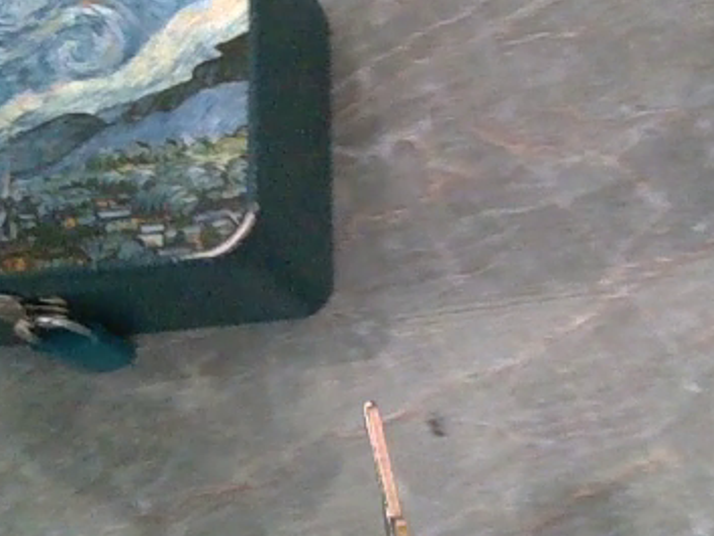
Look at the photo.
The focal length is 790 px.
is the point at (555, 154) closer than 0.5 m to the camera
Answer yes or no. Yes.
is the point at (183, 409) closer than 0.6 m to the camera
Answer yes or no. Yes.
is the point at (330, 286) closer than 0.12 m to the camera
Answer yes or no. No.
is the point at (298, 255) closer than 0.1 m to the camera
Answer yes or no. No.
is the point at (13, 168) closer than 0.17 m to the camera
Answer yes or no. No.
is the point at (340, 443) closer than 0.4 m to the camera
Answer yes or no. Yes.
